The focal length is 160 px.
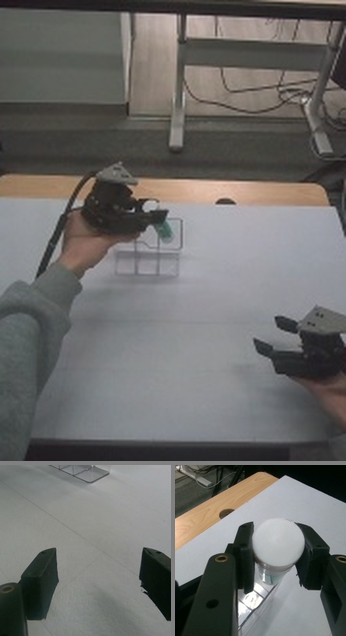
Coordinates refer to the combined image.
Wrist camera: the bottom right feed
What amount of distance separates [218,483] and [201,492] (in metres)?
0.182

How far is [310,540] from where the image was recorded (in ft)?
0.301

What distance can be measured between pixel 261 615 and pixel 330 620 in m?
0.179

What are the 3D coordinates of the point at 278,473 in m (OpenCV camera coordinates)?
(0.103, -0.435, 0.865)

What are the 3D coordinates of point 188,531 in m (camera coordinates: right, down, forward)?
(-0.163, -0.043, 0.354)

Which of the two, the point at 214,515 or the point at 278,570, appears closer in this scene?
the point at 278,570

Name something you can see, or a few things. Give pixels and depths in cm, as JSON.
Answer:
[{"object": "white-capped bottle", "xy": [278, 547], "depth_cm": 9.3}]

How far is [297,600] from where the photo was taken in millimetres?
258

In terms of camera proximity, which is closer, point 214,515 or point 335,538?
point 335,538

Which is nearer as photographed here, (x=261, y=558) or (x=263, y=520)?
(x=261, y=558)

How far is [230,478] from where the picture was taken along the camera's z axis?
1515 mm

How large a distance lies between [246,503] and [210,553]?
0.174 meters

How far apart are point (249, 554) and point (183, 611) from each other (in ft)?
0.133

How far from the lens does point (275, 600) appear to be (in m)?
0.254

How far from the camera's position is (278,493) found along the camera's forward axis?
434 millimetres

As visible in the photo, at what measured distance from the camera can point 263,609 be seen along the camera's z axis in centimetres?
23.5

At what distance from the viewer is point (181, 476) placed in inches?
60.02

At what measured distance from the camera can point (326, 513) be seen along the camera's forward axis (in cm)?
40.6
